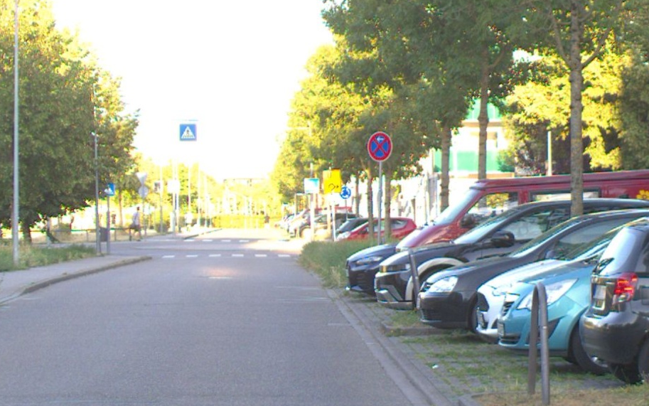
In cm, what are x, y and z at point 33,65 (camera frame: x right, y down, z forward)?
(-918, -432, 7689)

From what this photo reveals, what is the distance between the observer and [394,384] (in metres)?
23.0

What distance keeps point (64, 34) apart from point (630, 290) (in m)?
59.2

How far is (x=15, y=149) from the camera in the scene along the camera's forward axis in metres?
76.2

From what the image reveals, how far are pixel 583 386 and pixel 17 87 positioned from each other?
188 ft

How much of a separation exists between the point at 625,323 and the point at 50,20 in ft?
192

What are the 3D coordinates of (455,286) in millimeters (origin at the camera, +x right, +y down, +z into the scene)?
(1513, 954, 28187)

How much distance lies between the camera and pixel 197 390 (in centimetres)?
2171

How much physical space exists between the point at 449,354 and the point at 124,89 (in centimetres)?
5204

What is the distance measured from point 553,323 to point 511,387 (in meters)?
1.06

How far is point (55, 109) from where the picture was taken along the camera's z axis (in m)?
77.4

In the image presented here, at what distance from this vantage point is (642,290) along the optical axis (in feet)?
66.7

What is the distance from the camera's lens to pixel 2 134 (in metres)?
75.9

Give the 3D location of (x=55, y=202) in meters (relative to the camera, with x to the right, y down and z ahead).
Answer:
(-8.68, -0.02, 78.88)

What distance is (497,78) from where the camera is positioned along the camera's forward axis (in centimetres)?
4317

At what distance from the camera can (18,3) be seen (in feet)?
258

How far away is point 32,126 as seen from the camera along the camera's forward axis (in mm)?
76130
